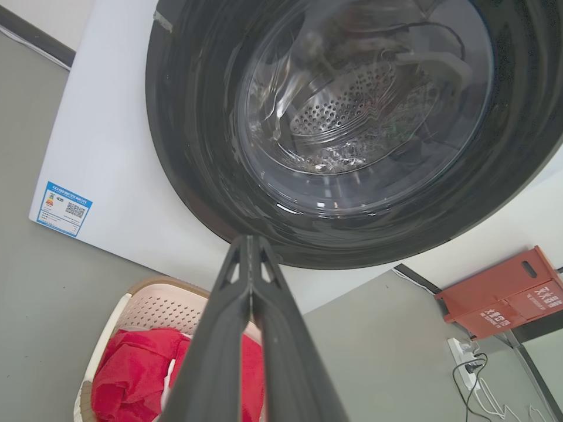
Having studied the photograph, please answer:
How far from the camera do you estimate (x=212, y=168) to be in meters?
0.35

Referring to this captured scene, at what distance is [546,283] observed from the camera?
1118 mm

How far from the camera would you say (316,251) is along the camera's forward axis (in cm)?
45.1

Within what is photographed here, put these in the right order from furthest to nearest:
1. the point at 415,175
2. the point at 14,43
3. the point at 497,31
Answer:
the point at 14,43 > the point at 415,175 > the point at 497,31

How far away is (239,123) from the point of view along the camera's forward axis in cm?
33.9

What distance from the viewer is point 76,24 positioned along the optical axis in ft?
1.96

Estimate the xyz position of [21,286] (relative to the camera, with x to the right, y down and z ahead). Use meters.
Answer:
(-0.376, 0.111, 0.370)

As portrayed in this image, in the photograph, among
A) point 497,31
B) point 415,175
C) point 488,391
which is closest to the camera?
point 497,31

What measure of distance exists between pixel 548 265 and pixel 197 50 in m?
1.45

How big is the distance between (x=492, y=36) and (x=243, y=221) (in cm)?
34.5

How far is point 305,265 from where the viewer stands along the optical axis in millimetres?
463

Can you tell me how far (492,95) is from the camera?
331 millimetres

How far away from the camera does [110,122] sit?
0.31m

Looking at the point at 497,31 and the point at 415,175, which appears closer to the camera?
the point at 497,31

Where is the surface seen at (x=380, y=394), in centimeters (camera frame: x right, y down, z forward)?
(25.0, 46.7, 75.0)

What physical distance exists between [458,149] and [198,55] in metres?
0.34

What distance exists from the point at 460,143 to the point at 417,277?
98.6 cm

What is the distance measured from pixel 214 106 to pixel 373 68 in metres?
0.19

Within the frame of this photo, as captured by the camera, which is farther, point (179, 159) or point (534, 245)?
point (534, 245)

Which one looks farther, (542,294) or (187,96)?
(542,294)

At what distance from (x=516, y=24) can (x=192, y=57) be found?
1.010 feet

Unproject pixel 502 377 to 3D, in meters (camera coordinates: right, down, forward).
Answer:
(0.928, 0.702, 1.257)

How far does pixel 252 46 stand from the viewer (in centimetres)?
27.8
